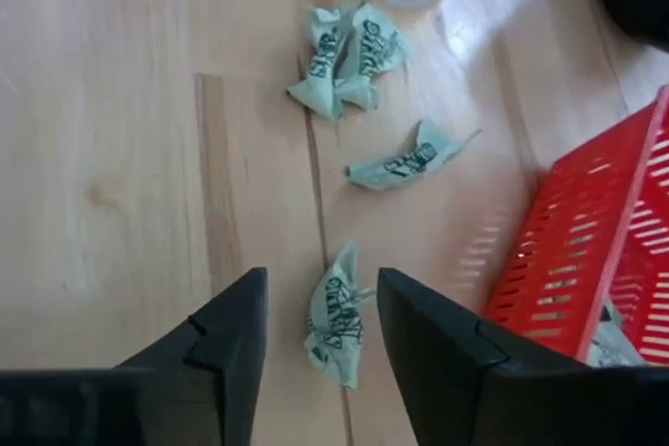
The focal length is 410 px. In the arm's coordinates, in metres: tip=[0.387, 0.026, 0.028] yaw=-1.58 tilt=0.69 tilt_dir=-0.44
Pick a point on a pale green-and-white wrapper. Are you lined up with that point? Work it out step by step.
Pale green-and-white wrapper: at (333, 345)
Going straight down, the gripper lands at: (286, 298)
Gap right in the picture ≈ 0.013 m
Gap up in the picture ≈ -0.016 m
Picture right, in the arm's axes = (cos(yaw), sin(yaw)) = (cos(-1.58), sin(-1.58)) = (-0.009, -1.000)
Picture up, in the arm's axes = (-sin(yaw), cos(yaw)) = (1.000, -0.009)
Move = gap right * picture right + gap up * picture up = 0.013 * (-0.009, -1.000) + (-0.016) * (1.000, -0.009) = (-0.016, -0.013) m
New position = tip + move = (0.387, 0.026) + (-0.016, -0.013) = (0.371, 0.013) m
Length of the move = sqrt((-0.016)^2 + (-0.013)^2) = 0.021 m
Lined up (within 0.02 m)? 0.021 >= 0.02, so no
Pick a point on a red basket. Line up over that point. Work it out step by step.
Red basket: at (602, 245)
Going straight down, the gripper lands at: (286, 298)
Gap right in the picture ≈ 0.099 m
Gap up in the picture ≈ 0.016 m
Picture right, in the arm's axes = (cos(yaw), sin(yaw)) = (cos(-1.58), sin(-1.58)) = (-0.009, -1.000)
Picture up, in the arm's axes = (-sin(yaw), cos(yaw)) = (1.000, -0.009)
Move = gap right * picture right + gap up * picture up = 0.099 * (-0.009, -1.000) + 0.016 * (1.000, -0.009) = (0.015, -0.099) m
New position = tip + move = (0.387, 0.026) + (0.015, -0.099) = (0.402, -0.073) m
Length of the move = sqrt(0.015^2 + (-0.099)^2) = 0.100 m
Lined up before moving (within 0.02 m)? 0.100 >= 0.02, so no
